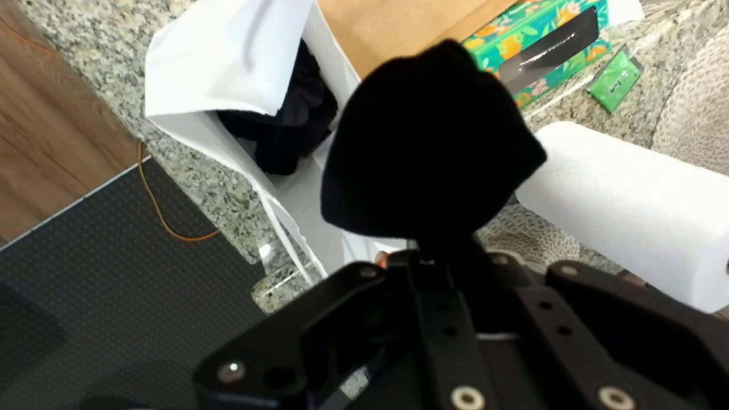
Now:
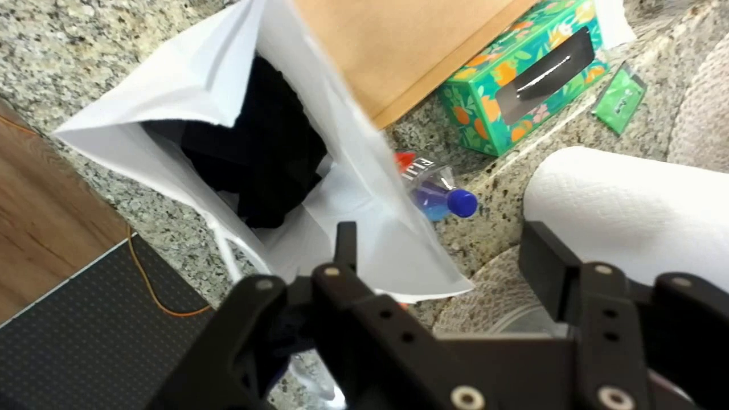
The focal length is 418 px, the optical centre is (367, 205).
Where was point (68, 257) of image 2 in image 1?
[81, 177]
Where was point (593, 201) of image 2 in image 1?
[572, 175]
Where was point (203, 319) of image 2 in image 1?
[208, 245]
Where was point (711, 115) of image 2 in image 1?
[701, 99]
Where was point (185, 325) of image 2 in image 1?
[191, 249]
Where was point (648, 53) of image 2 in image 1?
[650, 36]
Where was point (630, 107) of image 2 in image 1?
[624, 88]
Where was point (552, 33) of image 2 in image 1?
[560, 10]
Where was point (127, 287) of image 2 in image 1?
[137, 209]
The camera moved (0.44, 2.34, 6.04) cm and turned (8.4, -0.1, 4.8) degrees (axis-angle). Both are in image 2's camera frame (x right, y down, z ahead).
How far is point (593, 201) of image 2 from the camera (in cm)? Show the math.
Match in image 1: (572, 175)
Lens distortion: small
With the camera's turn undone = (572, 175) rotated by (-8.4, 0.1, -4.8) degrees = (572, 219)
Disparity in x = 572 - 593 = -21 px
Pixels from centre = 572 - 367 = 205 px
Depth = (focal length × move right - pixels from centre × move ahead) / disparity = (418 × 0.44 - 205 × 6.04) / (-21) = (183.92 - 1238.2) / (-21) = -1054.28 / (-21) = 50.2 cm
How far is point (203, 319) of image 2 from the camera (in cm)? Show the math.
Match in image 1: (208, 245)
Lens distortion: small
With the camera's turn undone = (208, 245) rotated by (-8.4, 0.1, -4.8) degrees = (211, 322)
Disparity in x = 211 - 203 = 8 px, too small to triangulate
Depth ≈ 147.0 cm
